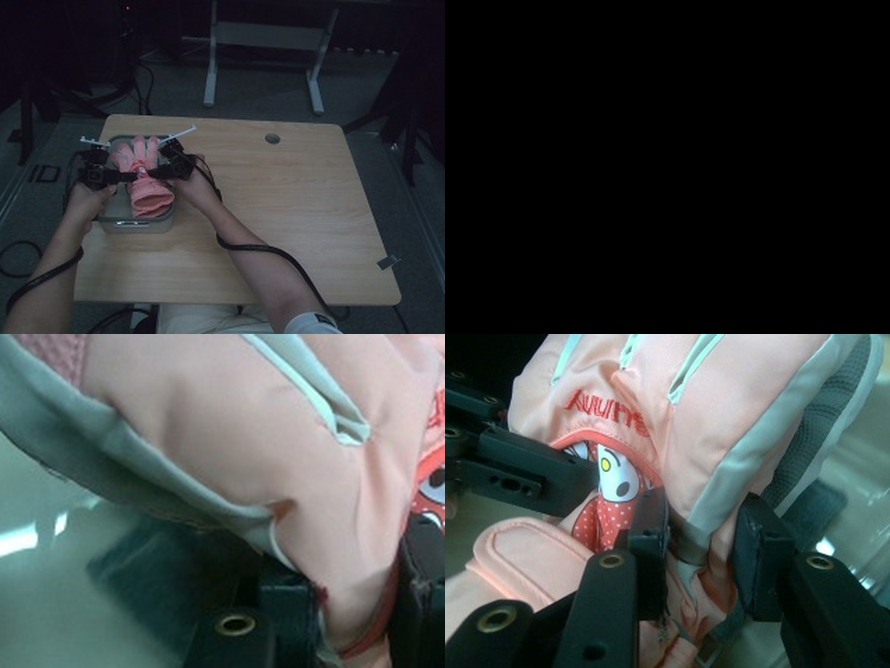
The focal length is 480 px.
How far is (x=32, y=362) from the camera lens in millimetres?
72

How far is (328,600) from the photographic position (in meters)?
0.083

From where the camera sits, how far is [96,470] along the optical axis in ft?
0.276

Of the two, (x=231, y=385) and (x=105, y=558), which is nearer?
(x=231, y=385)

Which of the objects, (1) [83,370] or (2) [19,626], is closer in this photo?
(1) [83,370]

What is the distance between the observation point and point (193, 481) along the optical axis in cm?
7.7

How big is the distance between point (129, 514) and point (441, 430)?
135 mm

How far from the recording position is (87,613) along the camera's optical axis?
0.579 feet

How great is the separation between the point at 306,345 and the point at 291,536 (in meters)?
0.030

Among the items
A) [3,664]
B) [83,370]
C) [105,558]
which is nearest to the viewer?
[83,370]

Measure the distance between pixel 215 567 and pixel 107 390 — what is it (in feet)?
0.429

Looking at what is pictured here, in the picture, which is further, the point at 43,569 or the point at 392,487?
the point at 43,569

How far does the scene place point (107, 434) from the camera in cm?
7.5

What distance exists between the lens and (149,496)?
86mm

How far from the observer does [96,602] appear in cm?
17.9

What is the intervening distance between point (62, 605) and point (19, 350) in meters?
0.121

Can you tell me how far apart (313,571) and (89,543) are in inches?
4.91

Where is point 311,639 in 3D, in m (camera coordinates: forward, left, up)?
(0.080, -0.015, -0.024)

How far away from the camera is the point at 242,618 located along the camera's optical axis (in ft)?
0.243

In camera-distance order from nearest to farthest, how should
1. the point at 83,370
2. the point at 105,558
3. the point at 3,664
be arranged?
the point at 83,370 → the point at 3,664 → the point at 105,558

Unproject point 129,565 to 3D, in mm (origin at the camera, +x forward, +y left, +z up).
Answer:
(187, 34, -25)

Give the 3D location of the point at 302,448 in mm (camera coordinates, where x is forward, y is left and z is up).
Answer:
(74, -13, 8)

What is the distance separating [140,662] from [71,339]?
131mm
